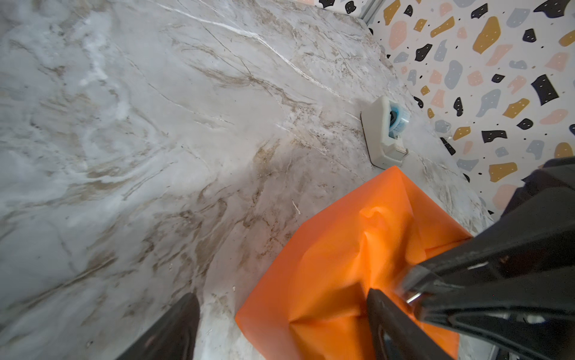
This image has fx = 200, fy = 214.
[request] How far in the gripper's pointing direction does the orange paper near 352,250 lie beyond the fingertips?
[reply] About 16 mm.
[request] What left-right shift would put the TCP in line with the orange paper near 352,250?
[reply] For the orange paper near 352,250: 35 mm right.
